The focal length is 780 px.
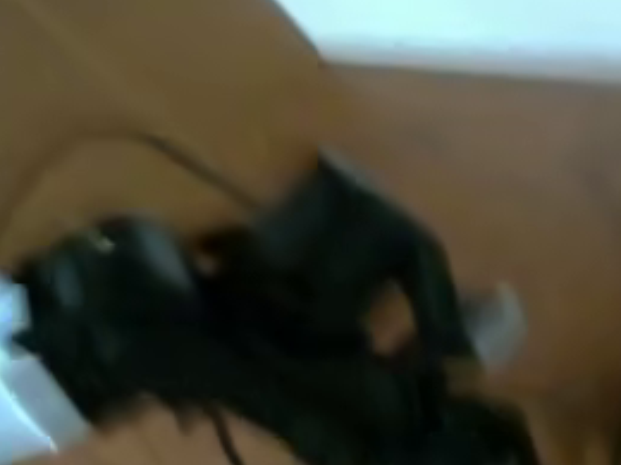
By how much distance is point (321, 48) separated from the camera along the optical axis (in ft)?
3.608

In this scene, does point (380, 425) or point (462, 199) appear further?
point (462, 199)

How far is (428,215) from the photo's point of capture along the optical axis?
2.472ft

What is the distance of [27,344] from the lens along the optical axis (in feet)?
0.915

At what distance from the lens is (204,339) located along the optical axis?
0.975ft

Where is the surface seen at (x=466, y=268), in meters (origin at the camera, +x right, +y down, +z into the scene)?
(0.137, 0.032, 0.679)

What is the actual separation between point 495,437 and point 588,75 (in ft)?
1.509

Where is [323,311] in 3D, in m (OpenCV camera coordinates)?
(0.006, 0.034, 0.325)

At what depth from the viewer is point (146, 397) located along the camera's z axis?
293 mm

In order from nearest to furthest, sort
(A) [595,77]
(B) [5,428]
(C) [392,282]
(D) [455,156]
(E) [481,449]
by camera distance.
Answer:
(B) [5,428], (C) [392,282], (E) [481,449], (A) [595,77], (D) [455,156]

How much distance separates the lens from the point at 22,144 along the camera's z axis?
3.041ft

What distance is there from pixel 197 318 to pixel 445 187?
50.2 centimetres

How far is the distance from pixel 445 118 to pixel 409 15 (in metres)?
0.131

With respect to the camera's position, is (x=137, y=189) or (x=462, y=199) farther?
(x=137, y=189)

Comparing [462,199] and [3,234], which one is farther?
[3,234]

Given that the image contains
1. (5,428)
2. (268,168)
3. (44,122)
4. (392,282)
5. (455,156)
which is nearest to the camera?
(5,428)

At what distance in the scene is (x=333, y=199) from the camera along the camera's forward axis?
1.044 ft

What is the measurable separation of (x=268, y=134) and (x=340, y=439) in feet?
2.513

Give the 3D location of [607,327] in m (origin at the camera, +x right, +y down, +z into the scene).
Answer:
(0.214, 0.069, 0.554)

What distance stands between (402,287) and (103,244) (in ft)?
0.413

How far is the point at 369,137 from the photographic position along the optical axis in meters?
0.899

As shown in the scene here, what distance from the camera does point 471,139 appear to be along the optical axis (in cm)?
77.4

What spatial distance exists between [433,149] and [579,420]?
1.175ft
